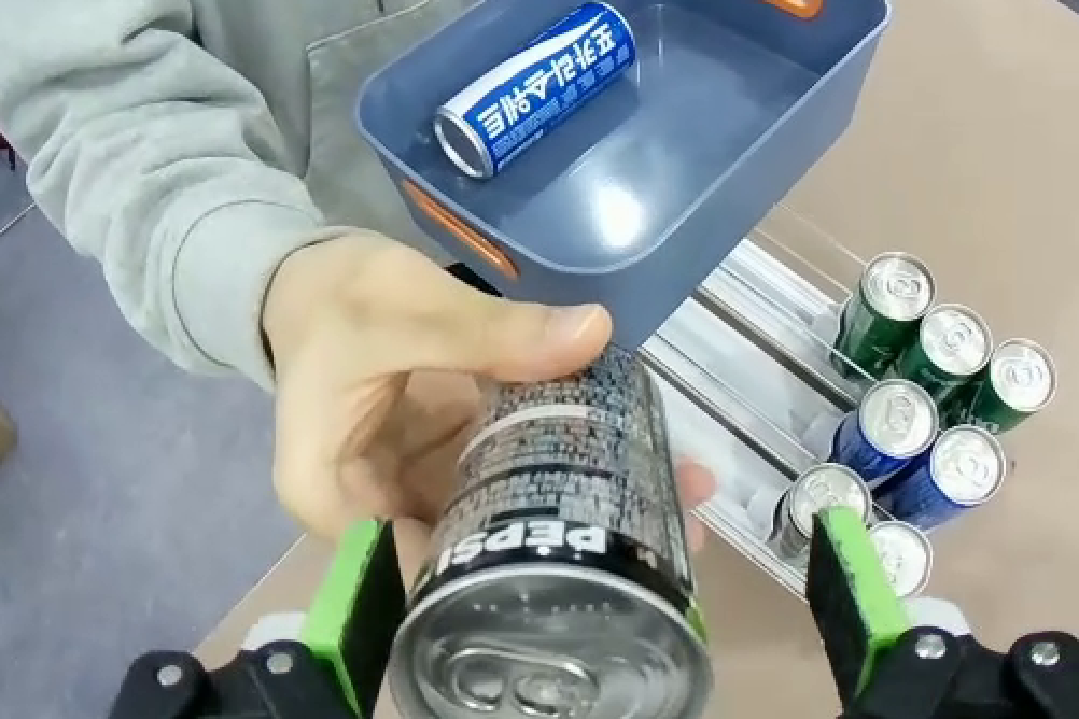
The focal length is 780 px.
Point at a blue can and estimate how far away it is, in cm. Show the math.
Location: (582, 54)
Endpoints: (448, 156), (622, 19)
Size in pixels = √((622 - 448)² + (156 - 19)²) = 221 px
Actual size ≈ 13.7 cm
Depth = focal length · actual size / size in pixels = 780 · 13.7 / 221 = 48.4 cm
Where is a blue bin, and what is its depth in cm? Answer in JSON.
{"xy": [638, 194], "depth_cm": 45.4}
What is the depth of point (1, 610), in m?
1.347
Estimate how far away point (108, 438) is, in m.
1.555
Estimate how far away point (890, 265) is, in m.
0.507
